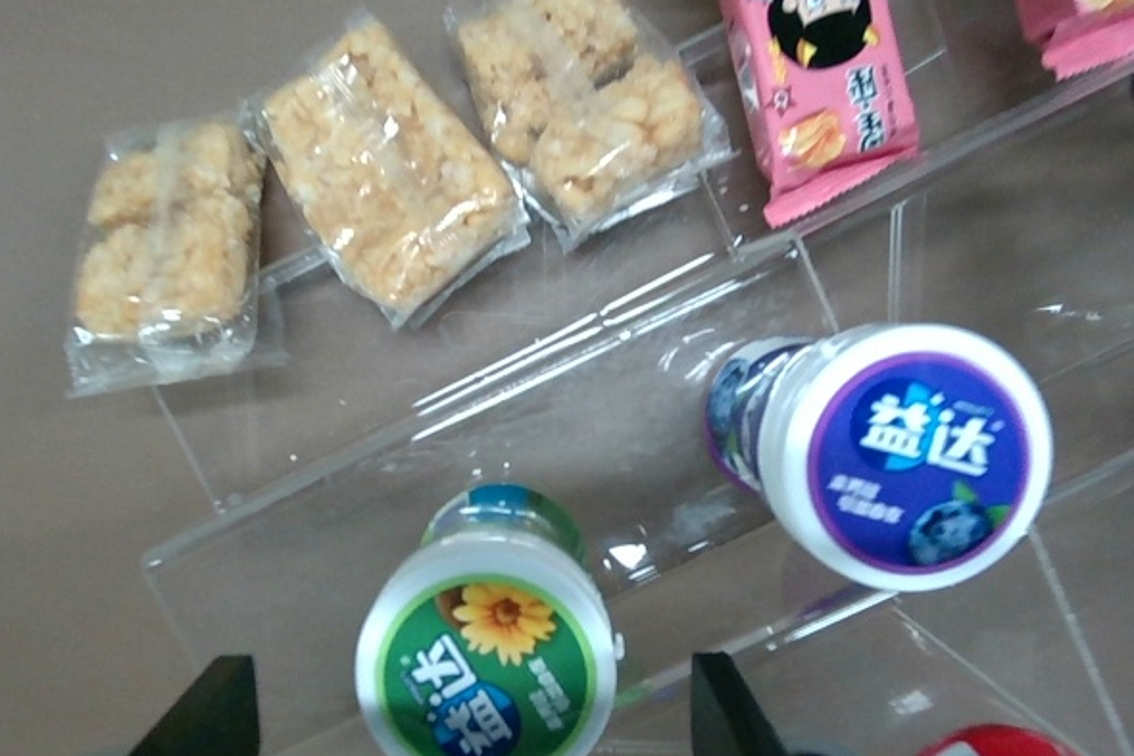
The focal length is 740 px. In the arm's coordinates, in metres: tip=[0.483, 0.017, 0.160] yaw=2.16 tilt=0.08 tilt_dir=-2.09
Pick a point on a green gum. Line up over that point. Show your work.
Green gum: at (487, 666)
Where the gripper would land: (481, 661)
Error right in the image ≈ 0.001 m
Error up in the image ≈ 0.000 m
Image right, in the arm's axes = (cos(yaw), sin(yaw)) = (cos(2.16), sin(2.16)) = (-0.556, 0.831)
Image up, in the arm's axes = (-sin(yaw), cos(yaw)) = (-0.831, -0.556)
Move = error right · image right + error up · image up = 0.001 · (-0.556, 0.831) + 0.000 · (-0.831, -0.556) = (-0.001, 0.001) m
Goal = tip + move = (0.483, 0.017) + (-0.001, 0.001) = (0.482, 0.018) m
Length of the move = √((-0.001)² + 0.001²) = 0.001 m
Lined up to begin with (within 0.02 m)? 0.001 < 0.02, so yes
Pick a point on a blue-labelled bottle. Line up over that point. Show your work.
Blue-labelled bottle: at (904, 454)
Where the gripper would land: (481, 661)
Error right in the image ≈ 0.086 m
Error up in the image ≈ 0.042 m
Image right, in the arm's axes = (cos(yaw), sin(yaw)) = (cos(2.16), sin(2.16)) = (-0.556, 0.831)
Image up, in the arm's axes = (-sin(yaw), cos(yaw)) = (-0.831, -0.556)
Move = error right · image right + error up · image up = 0.086 · (-0.556, 0.831) + 0.042 · (-0.831, -0.556) = (-0.083, 0.048) m
Goal = tip + move = (0.483, 0.017) + (-0.083, 0.048) = (0.400, 0.065) m
Length of the move = √((-0.083)² + 0.048²) = 0.096 m
Lined up to begin with (within 0.02 m)? 0.096 ≥ 0.02, so no
